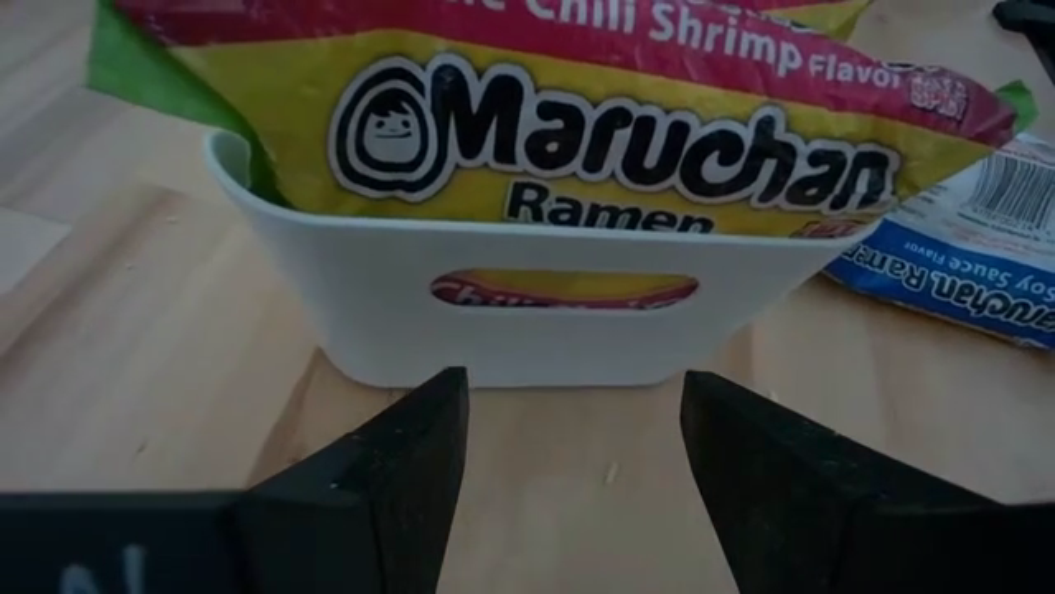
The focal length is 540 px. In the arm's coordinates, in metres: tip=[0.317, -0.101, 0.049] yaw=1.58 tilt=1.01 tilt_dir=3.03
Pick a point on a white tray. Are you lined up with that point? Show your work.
White tray: at (543, 322)
Spot straight below the gripper: (530, 484)
Gap right in the image ≈ -0.007 m, ignoring height (the point only appears right of the landing spot because of the viewpoint)
Gap up in the image ≈ 0.021 m
Image right, in the arm's axes = (cos(yaw), sin(yaw)) = (cos(1.58), sin(1.58)) = (-0.009, 1.000)
Image up, in the arm's axes = (-sin(yaw), cos(yaw)) = (-1.000, -0.009)
Move = gap right * image right + gap up * image up = -0.007 * (-0.009, 1.000) + 0.021 * (-1.000, -0.009) = (-0.021, -0.007) m
New position = tip + move = (0.317, -0.101) + (-0.021, -0.007) = (0.296, -0.108) m
Length of the move = sqrt((-0.021)^2 + (-0.007)^2) = 0.022 m
Lined up (within 0.02 m)? 0.022 >= 0.02, so no
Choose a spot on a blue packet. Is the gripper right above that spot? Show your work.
Blue packet: at (973, 248)
Spot straight below the gripper: (530, 484)
Gap right in the image ≈ 0.160 m
Gap up in the image ≈ 0.084 m
Image right, in the arm's axes = (cos(yaw), sin(yaw)) = (cos(1.58), sin(1.58)) = (-0.009, 1.000)
Image up, in the arm's axes = (-sin(yaw), cos(yaw)) = (-1.000, -0.009)
Move = gap right * image right + gap up * image up = 0.160 * (-0.009, 1.000) + 0.084 * (-1.000, -0.009) = (-0.085, 0.159) m
New position = tip + move = (0.317, -0.101) + (-0.085, 0.159) = (0.232, 0.058) m
Length of the move = sqrt((-0.085)^2 + 0.159^2) = 0.180 m
Lined up (within 0.02 m)? 0.180 >= 0.02, so no
